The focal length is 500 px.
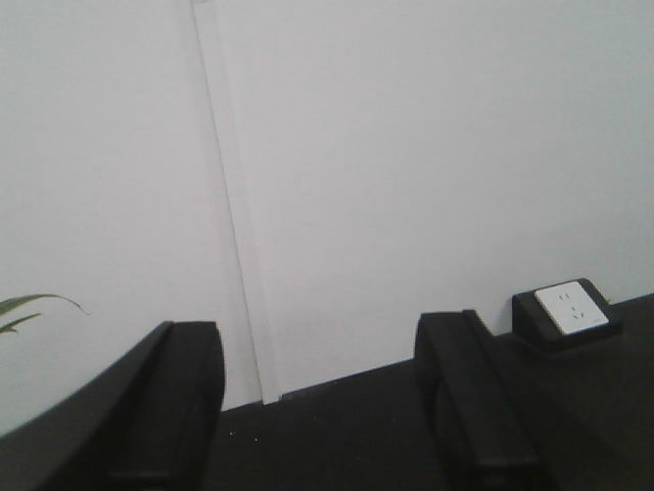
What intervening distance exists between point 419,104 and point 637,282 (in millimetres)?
552

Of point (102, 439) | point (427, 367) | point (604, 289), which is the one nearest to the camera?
point (102, 439)

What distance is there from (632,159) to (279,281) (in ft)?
2.073

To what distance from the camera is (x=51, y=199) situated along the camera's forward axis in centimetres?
62.6

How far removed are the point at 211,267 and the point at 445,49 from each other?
0.455m

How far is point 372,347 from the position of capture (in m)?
0.805

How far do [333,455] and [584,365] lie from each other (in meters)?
0.403

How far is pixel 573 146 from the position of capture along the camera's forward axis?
2.705 ft

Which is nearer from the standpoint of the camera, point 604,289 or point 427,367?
point 427,367

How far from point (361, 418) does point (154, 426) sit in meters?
0.664

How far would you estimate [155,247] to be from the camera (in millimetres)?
674

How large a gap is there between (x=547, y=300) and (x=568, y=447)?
0.844 metres

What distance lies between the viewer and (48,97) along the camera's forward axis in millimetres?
601

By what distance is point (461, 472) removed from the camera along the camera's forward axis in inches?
3.24

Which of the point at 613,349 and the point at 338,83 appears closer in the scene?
the point at 338,83

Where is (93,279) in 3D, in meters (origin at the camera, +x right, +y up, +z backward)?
(-0.292, -0.074, -0.662)

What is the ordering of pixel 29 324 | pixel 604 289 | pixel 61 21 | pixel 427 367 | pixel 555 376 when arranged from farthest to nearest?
pixel 604 289, pixel 555 376, pixel 29 324, pixel 61 21, pixel 427 367

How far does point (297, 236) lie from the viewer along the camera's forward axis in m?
0.728

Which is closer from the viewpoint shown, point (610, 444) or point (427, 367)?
point (427, 367)

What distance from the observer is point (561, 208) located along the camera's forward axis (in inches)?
33.22

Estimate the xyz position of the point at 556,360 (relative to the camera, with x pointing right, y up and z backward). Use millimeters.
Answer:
(366, -210, -777)

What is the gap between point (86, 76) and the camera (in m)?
0.607

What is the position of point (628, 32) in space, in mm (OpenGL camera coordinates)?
(496, 304, -807)
